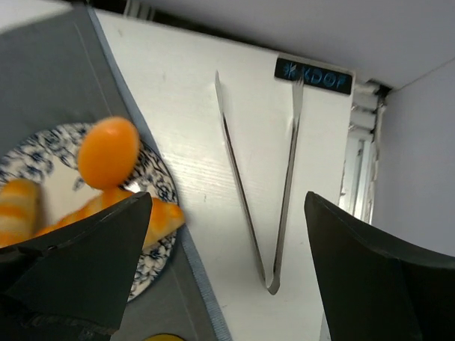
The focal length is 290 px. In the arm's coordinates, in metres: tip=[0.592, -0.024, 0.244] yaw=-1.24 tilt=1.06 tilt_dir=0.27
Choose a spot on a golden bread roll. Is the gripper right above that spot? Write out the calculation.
Golden bread roll: pixel (20, 193)
Where the gripper would land: (215, 208)
Gap right in the image: about -0.205 m
Gap up in the image: about 0.011 m
Image right, in the arm's axes = (cos(yaw), sin(yaw)) = (cos(-1.24), sin(-1.24)) = (0.325, -0.946)
Image up, in the arm's axes = (-sin(yaw), cos(yaw)) = (0.946, 0.325)
Move = gap right * image right + gap up * image up = -0.205 * (0.325, -0.946) + 0.011 * (0.946, 0.325) = (-0.056, 0.198) m
Goal = tip + move = (0.592, -0.024) + (-0.056, 0.198) = (0.536, 0.174) m
Length of the move = sqrt((-0.056)^2 + 0.198^2) = 0.206 m
Lined up (within 0.02 m)? 0.206 >= 0.02, so no
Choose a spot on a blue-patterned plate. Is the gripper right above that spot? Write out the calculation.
Blue-patterned plate: pixel (43, 159)
Where the gripper would land: (215, 208)
Gap right in the image: about -0.202 m
Gap up in the image: about 0.052 m
Image right, in the arm's axes = (cos(yaw), sin(yaw)) = (cos(-1.24), sin(-1.24)) = (0.325, -0.946)
Image up, in the arm's axes = (-sin(yaw), cos(yaw)) = (0.946, 0.325)
Move = gap right * image right + gap up * image up = -0.202 * (0.325, -0.946) + 0.052 * (0.946, 0.325) = (-0.016, 0.208) m
Goal = tip + move = (0.592, -0.024) + (-0.016, 0.208) = (0.576, 0.184) m
Length of the move = sqrt((-0.016)^2 + 0.208^2) = 0.209 m
Lined up (within 0.02 m)? 0.209 >= 0.02, so no
